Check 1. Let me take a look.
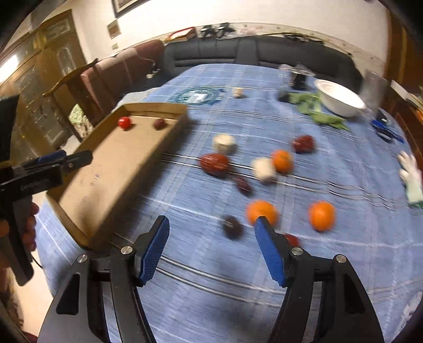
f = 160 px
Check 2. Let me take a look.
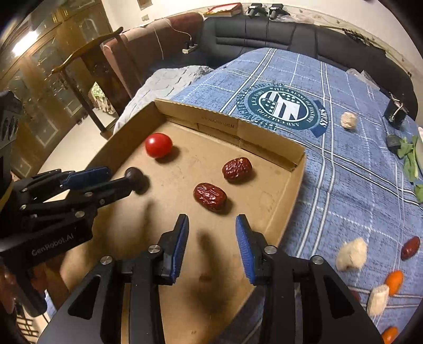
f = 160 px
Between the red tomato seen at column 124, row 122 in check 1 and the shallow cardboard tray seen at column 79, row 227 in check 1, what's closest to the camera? shallow cardboard tray
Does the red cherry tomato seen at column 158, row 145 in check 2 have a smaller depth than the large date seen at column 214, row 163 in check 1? Yes.
